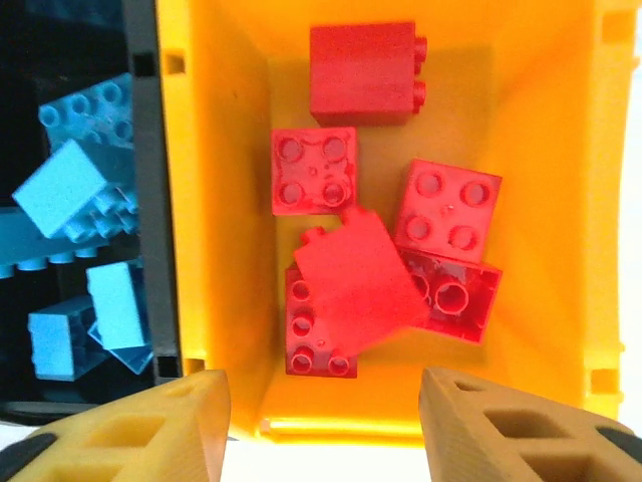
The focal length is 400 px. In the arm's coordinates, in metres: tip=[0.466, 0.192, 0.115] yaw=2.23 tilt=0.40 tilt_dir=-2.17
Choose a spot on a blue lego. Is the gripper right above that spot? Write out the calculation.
Blue lego: at (25, 250)
Going straight down, the gripper lands at: (334, 346)
Offset right in the picture ≈ -0.130 m
Offset up in the picture ≈ 0.028 m
Picture right, in the arm's axes = (cos(yaw), sin(yaw)) = (cos(2.23), sin(2.23)) = (-0.612, 0.790)
Picture up, in the arm's axes = (-sin(yaw), cos(yaw)) = (-0.790, -0.612)
Move = offset right × picture right + offset up × picture up = -0.130 × (-0.612, 0.790) + 0.028 × (-0.790, -0.612) = (0.057, -0.120) m
New position = tip + move = (0.466, 0.192) + (0.057, -0.120) = (0.523, 0.072) m
Length of the move = √(0.057² + (-0.120)²) = 0.133 m
Lined up (within 0.02 m)? 0.133 ≥ 0.02, so no
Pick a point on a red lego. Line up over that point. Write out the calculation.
Red lego: at (364, 65)
Going straight down, the gripper lands at: (334, 346)
Offset right in the picture ≈ 0.009 m
Offset up in the picture ≈ 0.094 m
Picture right, in the arm's axes = (cos(yaw), sin(yaw)) = (cos(2.23), sin(2.23)) = (-0.612, 0.790)
Picture up, in the arm's axes = (-sin(yaw), cos(yaw)) = (-0.790, -0.612)
Move = offset right × picture right + offset up × picture up = 0.009 × (-0.612, 0.790) + 0.094 × (-0.790, -0.612) = (-0.080, -0.050) m
New position = tip + move = (0.466, 0.192) + (-0.080, -0.050) = (0.386, 0.142) m
Length of the move = √((-0.080)² + (-0.050)²) = 0.094 m
Lined up before the move (within 0.02 m)? 0.094 ≥ 0.02, so no
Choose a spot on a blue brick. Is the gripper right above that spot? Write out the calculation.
Blue brick: at (65, 351)
Going straight down, the gripper lands at: (334, 346)
Offset right in the picture ≈ -0.126 m
Offset up in the picture ≈ -0.019 m
Picture right, in the arm's axes = (cos(yaw), sin(yaw)) = (cos(2.23), sin(2.23)) = (-0.612, 0.790)
Picture up, in the arm's axes = (-sin(yaw), cos(yaw)) = (-0.790, -0.612)
Move = offset right × picture right + offset up × picture up = -0.126 × (-0.612, 0.790) + (-0.019) × (-0.790, -0.612) = (0.092, -0.088) m
New position = tip + move = (0.466, 0.192) + (0.092, -0.088) = (0.558, 0.104) m
Length of the move = √(0.092² + (-0.088)²) = 0.127 m
Lined up (within 0.02 m)? 0.127 ≥ 0.02, so no
